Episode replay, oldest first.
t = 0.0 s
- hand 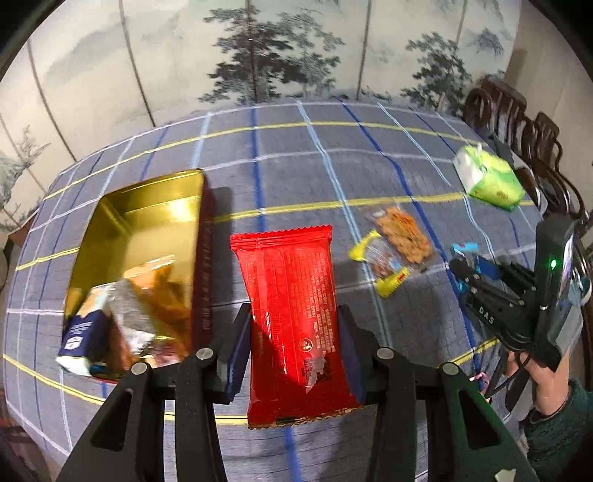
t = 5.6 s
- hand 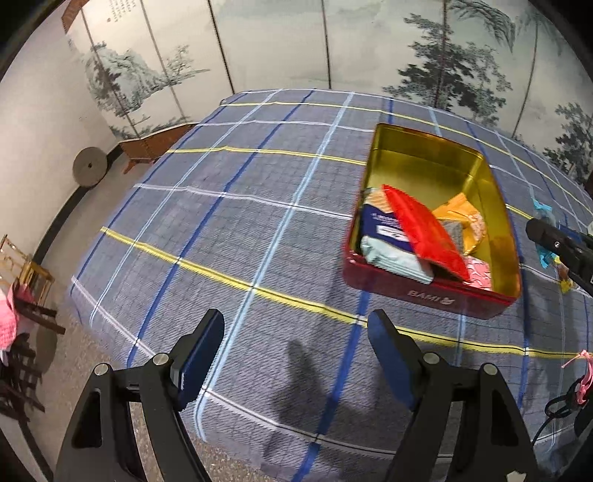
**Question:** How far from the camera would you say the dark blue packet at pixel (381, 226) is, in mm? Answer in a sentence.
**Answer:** It's about 172 mm away.

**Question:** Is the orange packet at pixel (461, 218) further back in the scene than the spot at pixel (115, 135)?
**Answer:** no

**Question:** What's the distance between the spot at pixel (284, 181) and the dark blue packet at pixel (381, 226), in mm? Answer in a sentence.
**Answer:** My estimate is 165 mm.

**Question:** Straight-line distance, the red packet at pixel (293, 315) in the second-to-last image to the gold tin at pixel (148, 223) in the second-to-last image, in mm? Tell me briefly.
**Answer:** About 260 mm.

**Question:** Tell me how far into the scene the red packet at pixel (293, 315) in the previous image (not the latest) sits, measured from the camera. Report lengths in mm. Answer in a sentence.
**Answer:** It's about 111 mm away.

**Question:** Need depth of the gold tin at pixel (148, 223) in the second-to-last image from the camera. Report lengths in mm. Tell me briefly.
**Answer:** Maybe 263 mm.

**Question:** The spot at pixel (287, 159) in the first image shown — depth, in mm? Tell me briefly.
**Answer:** Roughly 322 mm from the viewpoint.

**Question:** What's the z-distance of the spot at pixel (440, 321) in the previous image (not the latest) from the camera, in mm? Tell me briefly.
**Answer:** About 197 mm.

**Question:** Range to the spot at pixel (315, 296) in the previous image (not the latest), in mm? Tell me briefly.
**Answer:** Looks like 116 mm.

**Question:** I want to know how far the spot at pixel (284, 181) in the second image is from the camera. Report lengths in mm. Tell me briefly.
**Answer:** About 294 mm.

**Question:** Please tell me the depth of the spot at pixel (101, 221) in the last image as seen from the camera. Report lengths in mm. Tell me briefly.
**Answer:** 1344 mm.

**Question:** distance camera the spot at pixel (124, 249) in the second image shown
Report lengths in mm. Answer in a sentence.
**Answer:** It's roughly 266 mm from the lens.

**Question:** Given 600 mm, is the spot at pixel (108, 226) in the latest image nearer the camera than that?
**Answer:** yes

